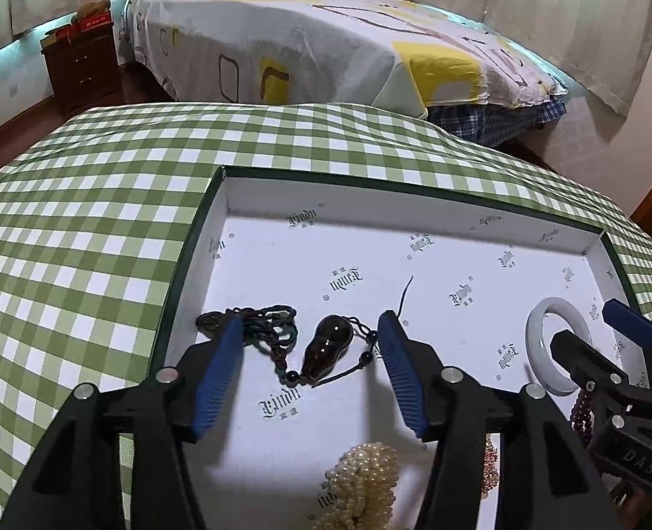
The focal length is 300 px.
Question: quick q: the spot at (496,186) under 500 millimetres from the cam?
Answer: Yes.

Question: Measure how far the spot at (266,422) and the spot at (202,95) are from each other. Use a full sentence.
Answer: The actual distance between the spot at (266,422) and the spot at (202,95) is close to 814 millimetres.

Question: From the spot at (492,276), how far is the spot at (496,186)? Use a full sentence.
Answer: The real-world distance between the spot at (492,276) and the spot at (496,186) is approximately 93 millimetres.

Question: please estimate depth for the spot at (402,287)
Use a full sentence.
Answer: Relative to the camera, the spot at (402,287) sits at a depth of 161 millimetres.

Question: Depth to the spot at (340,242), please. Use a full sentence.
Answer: The spot at (340,242) appears at a camera distance of 172 millimetres.

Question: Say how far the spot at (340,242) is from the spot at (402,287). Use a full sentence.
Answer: The vector from the spot at (340,242) to the spot at (402,287) has a length of 44 millimetres.

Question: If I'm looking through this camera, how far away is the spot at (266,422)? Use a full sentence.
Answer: Along the camera's viewing axis, the spot at (266,422) is 113 millimetres out.

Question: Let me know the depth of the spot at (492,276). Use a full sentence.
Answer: Seen from the camera, the spot at (492,276) lies at a depth of 176 millimetres.

